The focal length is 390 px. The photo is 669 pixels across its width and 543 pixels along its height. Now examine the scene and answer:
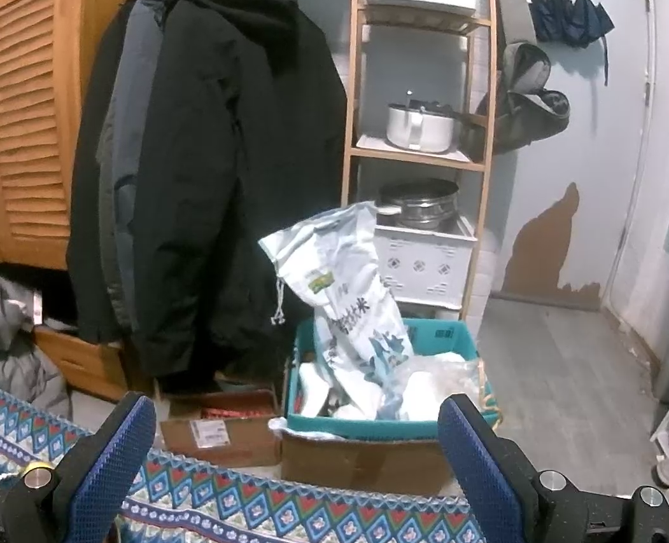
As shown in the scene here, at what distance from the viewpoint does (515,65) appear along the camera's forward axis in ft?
2.283

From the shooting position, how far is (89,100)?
0.579 meters

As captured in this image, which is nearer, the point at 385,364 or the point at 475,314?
the point at 385,364

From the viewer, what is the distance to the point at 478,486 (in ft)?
0.262

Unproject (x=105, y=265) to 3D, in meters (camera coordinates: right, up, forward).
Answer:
(-0.417, 0.016, 0.634)

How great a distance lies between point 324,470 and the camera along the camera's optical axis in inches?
24.49

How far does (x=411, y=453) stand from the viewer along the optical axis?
59.7 cm

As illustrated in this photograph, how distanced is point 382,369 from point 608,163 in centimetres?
148.2

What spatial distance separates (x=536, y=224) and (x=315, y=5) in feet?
4.023

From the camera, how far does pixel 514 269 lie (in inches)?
64.50

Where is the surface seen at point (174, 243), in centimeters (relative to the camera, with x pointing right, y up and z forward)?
(-24.5, 4.6, 57.2)

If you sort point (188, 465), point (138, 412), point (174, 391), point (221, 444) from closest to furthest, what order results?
1. point (138, 412)
2. point (188, 465)
3. point (221, 444)
4. point (174, 391)

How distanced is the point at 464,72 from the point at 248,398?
99.6 centimetres

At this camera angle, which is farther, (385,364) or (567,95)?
(567,95)

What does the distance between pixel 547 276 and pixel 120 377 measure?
1720 millimetres

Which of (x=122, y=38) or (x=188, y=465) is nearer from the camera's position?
(x=188, y=465)

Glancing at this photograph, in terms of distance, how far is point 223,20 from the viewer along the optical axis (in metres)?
0.553

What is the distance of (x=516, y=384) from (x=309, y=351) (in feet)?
2.747

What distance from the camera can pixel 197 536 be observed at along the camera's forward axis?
0.333 metres

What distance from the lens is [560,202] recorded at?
4.843 feet

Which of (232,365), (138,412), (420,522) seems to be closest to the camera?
(138,412)

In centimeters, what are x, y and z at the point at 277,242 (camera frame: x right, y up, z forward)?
(-8.5, 4.3, 57.8)

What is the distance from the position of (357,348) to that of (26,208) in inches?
31.71
